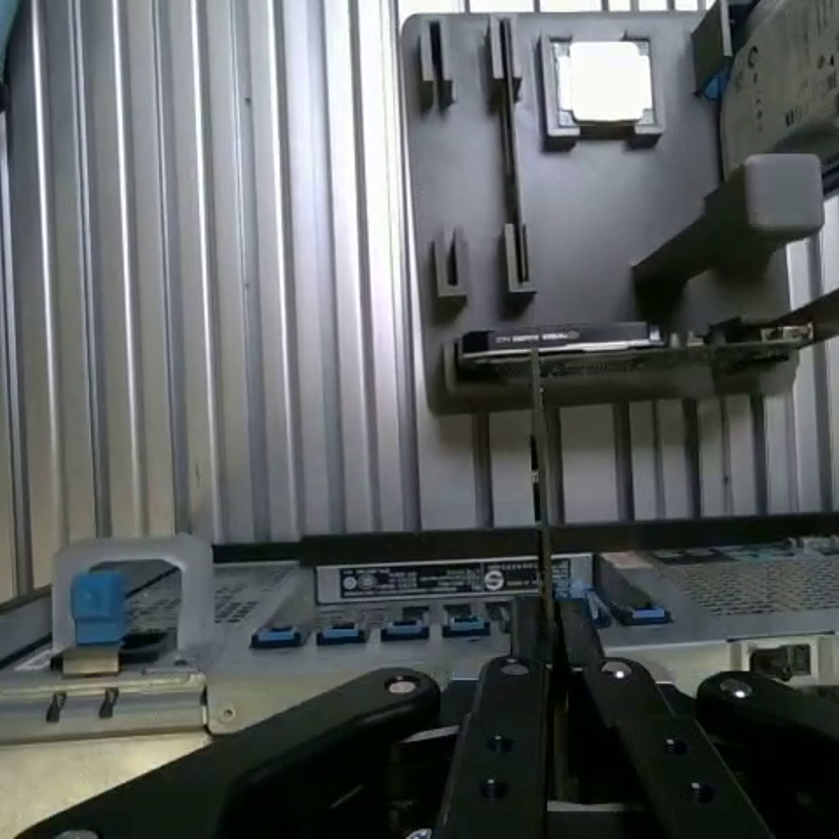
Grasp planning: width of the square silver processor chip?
5.0 cm.
